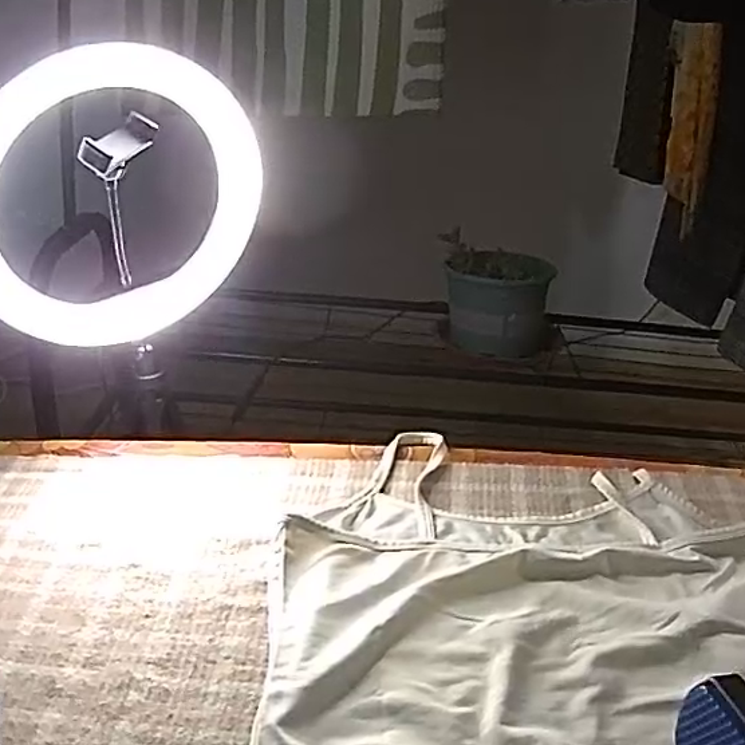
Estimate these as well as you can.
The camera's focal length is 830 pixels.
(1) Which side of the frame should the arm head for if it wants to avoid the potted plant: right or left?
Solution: Left.
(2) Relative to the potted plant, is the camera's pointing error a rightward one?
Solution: No.
